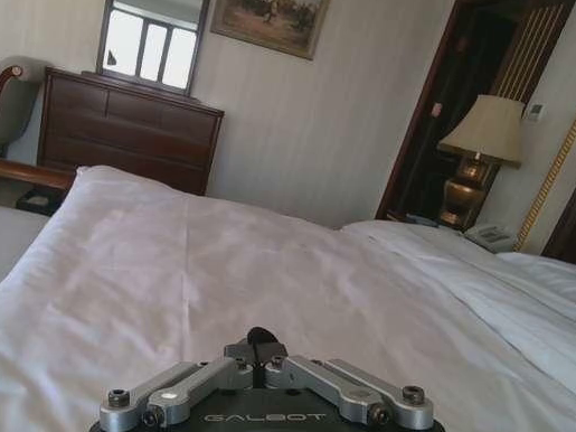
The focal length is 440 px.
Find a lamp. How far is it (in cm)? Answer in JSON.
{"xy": [485, 138], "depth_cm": 224.1}
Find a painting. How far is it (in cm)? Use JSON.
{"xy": [272, 11], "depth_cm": 315.4}
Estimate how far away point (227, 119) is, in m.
3.391
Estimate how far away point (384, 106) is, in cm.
349.4
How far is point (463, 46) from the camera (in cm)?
319.7
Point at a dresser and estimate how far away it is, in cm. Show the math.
Location: (154, 134)
Endpoints: (43, 115), (215, 146)
Apparent size = sqrt((215 - 43)^2 + (146 - 115)^2) = 175 px
Actual size ≈ 111.5 cm
Depth = focal length * actual size / apparent size = 440 * 111.5 / 175 = 280.3 cm
